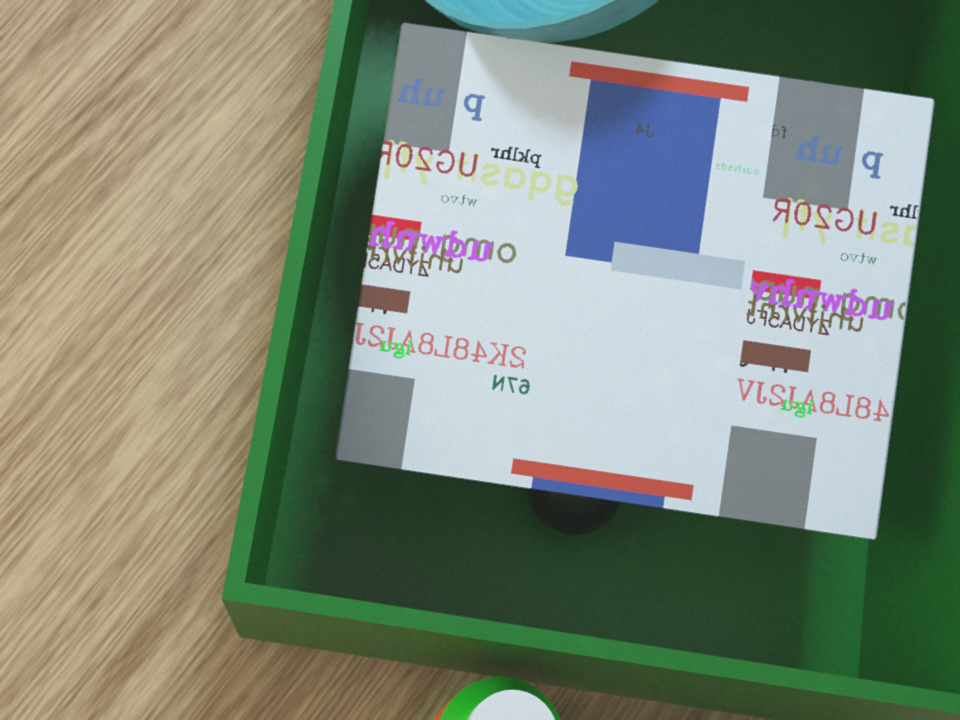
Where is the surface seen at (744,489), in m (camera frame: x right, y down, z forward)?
(0.095, 0.047, 0.584)

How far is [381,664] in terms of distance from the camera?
0.66m

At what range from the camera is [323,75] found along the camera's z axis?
59.3 centimetres

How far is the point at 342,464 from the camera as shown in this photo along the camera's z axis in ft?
2.21

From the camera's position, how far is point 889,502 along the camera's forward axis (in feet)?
2.18

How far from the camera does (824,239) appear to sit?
590 millimetres

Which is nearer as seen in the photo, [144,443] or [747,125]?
[747,125]

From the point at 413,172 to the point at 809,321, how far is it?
154 millimetres

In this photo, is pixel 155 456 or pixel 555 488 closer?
pixel 555 488

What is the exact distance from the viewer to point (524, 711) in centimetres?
53.7

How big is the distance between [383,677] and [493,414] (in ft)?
0.44

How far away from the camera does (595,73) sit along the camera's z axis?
594 mm

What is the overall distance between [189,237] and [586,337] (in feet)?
0.66

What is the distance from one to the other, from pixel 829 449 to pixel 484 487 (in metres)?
0.16

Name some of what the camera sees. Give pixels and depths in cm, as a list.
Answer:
- box [636, 280]: 58.9 cm

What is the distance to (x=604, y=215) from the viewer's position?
1.938 ft

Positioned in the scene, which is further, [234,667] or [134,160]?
[134,160]

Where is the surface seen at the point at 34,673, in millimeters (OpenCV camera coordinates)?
(-177, 124, 642)
